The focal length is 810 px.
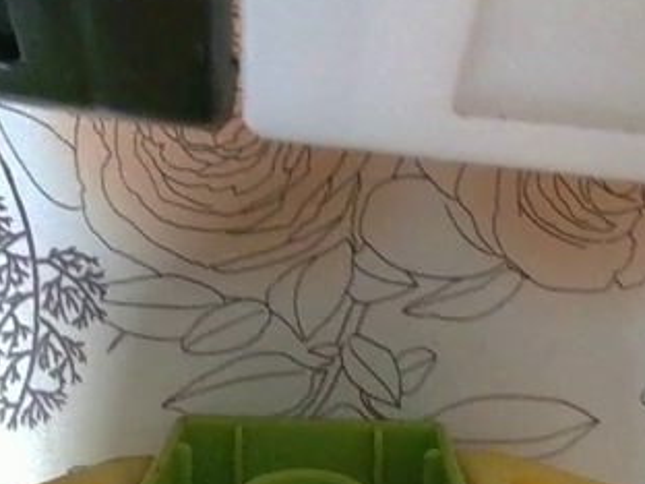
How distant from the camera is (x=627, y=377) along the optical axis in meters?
0.096

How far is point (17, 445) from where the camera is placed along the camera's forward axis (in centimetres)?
9.8

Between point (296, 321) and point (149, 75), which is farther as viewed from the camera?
point (296, 321)

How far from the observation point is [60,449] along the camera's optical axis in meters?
0.098

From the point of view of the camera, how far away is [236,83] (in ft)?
0.200

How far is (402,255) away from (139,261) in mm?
31

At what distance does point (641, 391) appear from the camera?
0.096 metres

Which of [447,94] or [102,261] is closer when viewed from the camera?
[447,94]

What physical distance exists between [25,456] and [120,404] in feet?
0.044

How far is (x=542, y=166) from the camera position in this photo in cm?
6.2

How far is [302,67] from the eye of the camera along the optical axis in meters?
0.055

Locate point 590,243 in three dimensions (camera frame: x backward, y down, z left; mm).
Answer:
(-94, 0, -31)

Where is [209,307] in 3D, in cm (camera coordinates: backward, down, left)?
(-9.5, 0.8, 1.3)

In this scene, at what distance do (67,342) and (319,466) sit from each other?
0.108 feet

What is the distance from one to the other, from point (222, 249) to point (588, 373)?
0.147 feet

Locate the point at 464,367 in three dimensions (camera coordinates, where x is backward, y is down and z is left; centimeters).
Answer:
(-9.6, 1.4, -1.6)

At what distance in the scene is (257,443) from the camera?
9.4 cm

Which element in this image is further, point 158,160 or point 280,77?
point 158,160

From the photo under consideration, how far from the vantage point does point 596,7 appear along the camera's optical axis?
0.167 ft

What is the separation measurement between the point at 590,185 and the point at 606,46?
42 mm

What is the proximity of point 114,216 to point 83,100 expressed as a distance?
0.113 feet
